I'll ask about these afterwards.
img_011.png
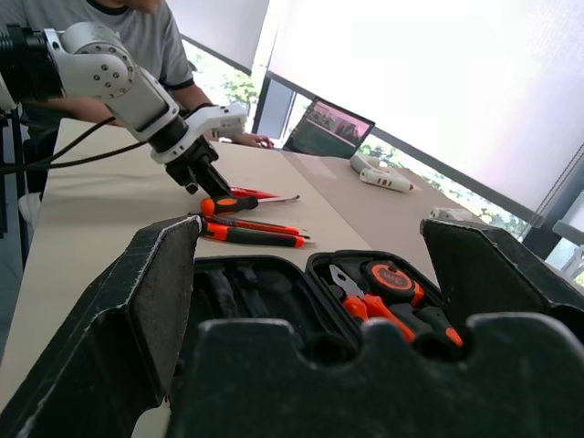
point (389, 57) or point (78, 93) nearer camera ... Point (78, 93)
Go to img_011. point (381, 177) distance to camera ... 73.3 cm
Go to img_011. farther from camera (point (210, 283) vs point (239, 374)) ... Point (210, 283)
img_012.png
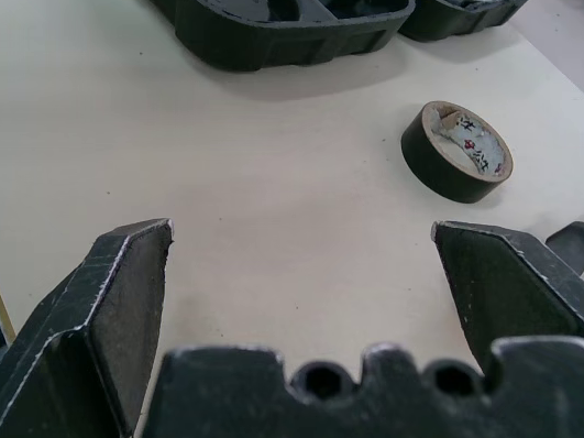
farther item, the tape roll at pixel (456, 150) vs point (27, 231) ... The tape roll at pixel (456, 150)
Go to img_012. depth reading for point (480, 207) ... 21.4 cm
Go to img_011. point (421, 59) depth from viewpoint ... 106.4 cm
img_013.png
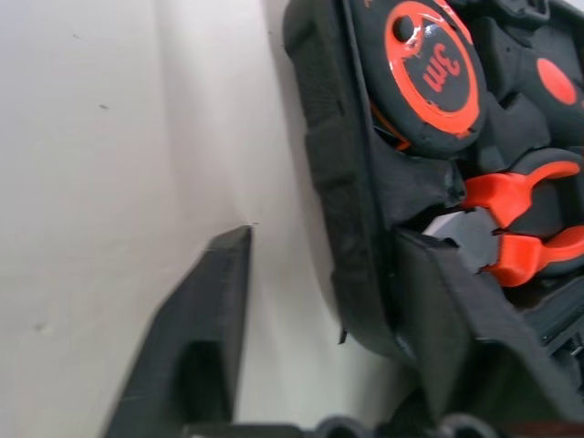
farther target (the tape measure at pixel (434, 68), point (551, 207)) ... Point (551, 207)
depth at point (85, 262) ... 8.1 cm
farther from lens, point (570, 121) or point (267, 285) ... Point (570, 121)
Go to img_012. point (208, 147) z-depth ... 17.1 cm
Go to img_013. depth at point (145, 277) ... 8.5 cm
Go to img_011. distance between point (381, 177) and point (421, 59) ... 54.3 cm
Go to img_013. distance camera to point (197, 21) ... 10.3 cm
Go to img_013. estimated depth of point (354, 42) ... 9.6 cm
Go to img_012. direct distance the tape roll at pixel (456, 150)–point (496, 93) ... 8.8 cm
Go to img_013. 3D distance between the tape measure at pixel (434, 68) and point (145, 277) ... 10.2 cm
